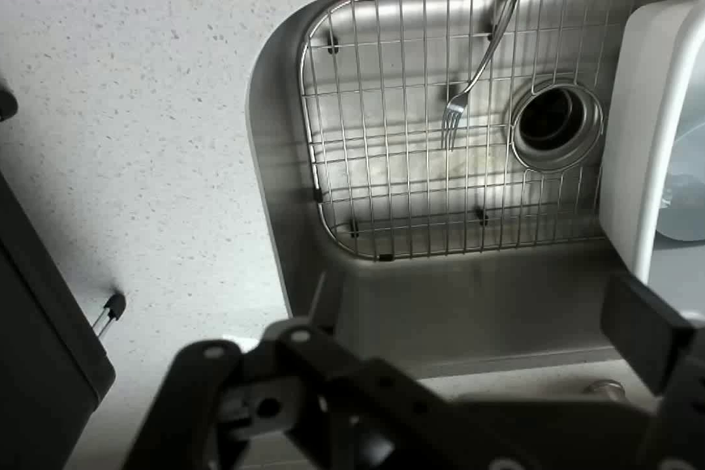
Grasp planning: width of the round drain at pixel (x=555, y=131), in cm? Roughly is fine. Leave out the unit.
12
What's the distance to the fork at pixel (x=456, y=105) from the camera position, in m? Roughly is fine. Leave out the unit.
0.61
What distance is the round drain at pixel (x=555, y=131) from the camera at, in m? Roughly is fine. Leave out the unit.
0.65
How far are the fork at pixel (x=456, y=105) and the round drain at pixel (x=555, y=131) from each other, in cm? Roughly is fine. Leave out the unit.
15
